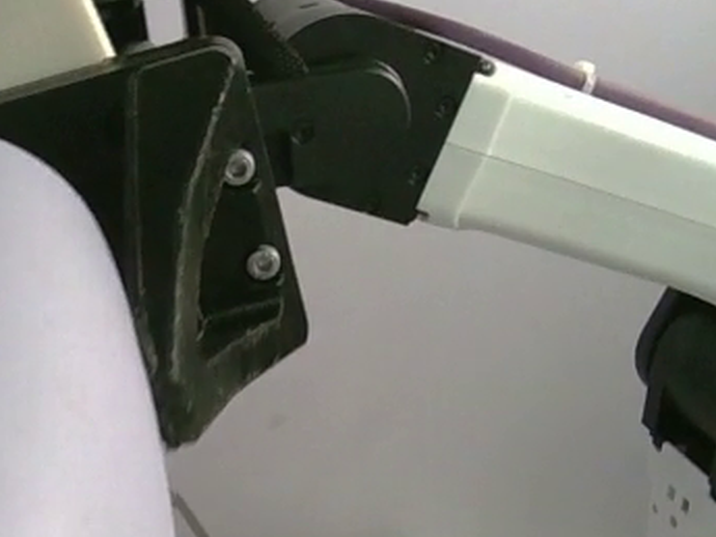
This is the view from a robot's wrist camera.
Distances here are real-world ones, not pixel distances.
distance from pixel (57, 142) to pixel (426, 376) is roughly 62.6 centimetres
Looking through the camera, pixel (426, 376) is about 77.5 centimetres away.
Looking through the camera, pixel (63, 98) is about 16.9 centimetres away.
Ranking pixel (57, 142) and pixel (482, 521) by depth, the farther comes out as pixel (482, 521).
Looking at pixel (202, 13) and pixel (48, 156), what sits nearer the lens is pixel (48, 156).
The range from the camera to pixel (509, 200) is 31.3 centimetres.
